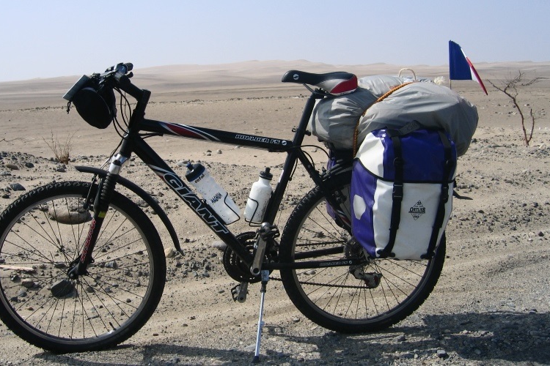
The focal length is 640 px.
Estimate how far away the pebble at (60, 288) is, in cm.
469.1
